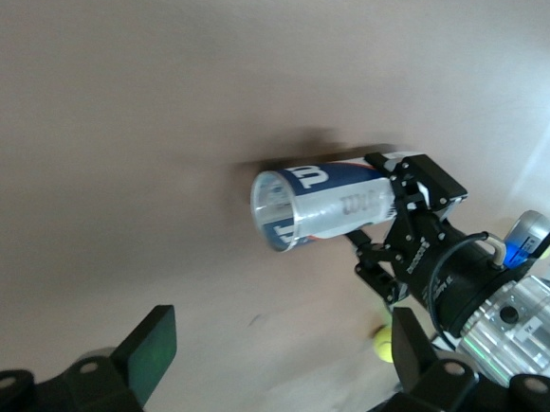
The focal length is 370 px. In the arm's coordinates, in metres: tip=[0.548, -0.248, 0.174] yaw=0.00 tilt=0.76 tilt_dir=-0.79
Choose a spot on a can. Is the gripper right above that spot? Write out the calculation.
Can: at (302, 204)
Where the gripper would land: (164, 162)
Offset right in the image ≈ 0.081 m
Offset up in the image ≈ -0.032 m
Image right, in the arm's axes = (cos(yaw), sin(yaw)) = (cos(0.00), sin(0.00)) = (1.000, 0.000)
Image up, in the arm's axes = (-sin(yaw), cos(yaw)) = (0.000, 1.000)
Move = offset right * image right + offset up * image up = 0.081 * (1.000, 0.000) + (-0.032) * (0.000, 1.000) = (0.081, -0.032) m
New position = tip + move = (0.548, -0.248) + (0.081, -0.032) = (0.629, -0.280) m
Length of the move = sqrt(0.081^2 + (-0.032)^2) = 0.087 m
Lined up (within 0.02 m)? 0.087 >= 0.02, so no
